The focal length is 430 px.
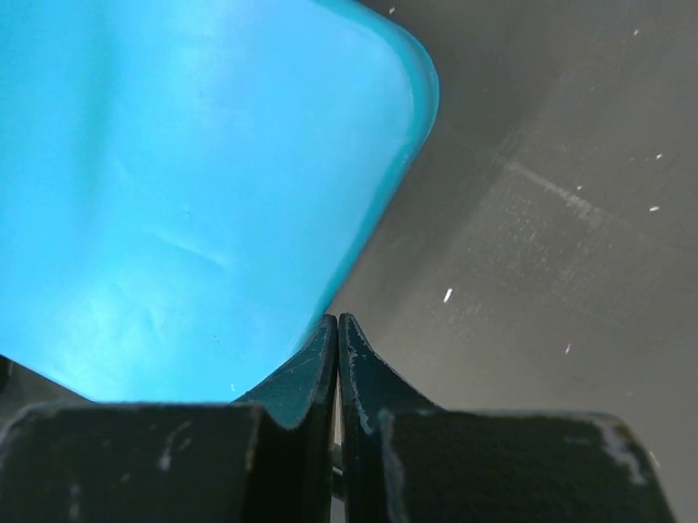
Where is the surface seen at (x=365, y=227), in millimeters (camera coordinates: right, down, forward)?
(5, -12, 135)

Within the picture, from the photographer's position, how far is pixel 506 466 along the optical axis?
0.031m

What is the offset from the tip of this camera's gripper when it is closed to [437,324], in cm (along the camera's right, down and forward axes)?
(4.7, 0.9, 5.9)

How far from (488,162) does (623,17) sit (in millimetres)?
65

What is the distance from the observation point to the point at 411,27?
0.531ft

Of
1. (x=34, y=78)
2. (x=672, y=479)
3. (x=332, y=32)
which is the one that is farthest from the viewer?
(x=672, y=479)

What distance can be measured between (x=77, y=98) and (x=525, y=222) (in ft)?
0.565

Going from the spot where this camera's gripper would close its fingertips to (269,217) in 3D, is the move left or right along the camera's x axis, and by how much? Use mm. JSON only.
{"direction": "left", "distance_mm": 22}

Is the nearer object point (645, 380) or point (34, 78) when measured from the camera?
point (34, 78)

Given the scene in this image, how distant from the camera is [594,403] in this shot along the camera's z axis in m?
0.207

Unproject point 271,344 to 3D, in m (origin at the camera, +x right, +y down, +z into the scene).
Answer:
(-0.027, 0.028, 0.150)

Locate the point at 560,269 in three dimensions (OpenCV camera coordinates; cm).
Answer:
(9.2, 0.2, 18.6)

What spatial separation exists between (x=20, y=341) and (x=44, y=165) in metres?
0.079

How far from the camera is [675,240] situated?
171mm

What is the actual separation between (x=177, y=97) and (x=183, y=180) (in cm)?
2.5

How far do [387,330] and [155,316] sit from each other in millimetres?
109

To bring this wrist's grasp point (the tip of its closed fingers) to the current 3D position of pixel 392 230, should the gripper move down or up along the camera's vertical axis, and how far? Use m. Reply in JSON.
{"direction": "up", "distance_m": 0.036}

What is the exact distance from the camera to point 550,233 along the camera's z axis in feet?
0.592

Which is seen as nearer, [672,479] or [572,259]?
[572,259]

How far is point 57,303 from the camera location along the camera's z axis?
0.541ft

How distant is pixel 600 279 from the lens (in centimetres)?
18.3

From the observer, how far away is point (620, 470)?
31 mm

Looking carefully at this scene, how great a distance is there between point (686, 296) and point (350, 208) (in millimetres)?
153

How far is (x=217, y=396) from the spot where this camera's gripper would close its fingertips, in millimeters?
57

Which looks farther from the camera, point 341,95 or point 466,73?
point 466,73

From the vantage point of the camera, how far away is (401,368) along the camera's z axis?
223 millimetres

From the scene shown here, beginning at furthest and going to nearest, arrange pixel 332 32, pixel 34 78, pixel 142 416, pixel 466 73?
pixel 466 73, pixel 34 78, pixel 332 32, pixel 142 416
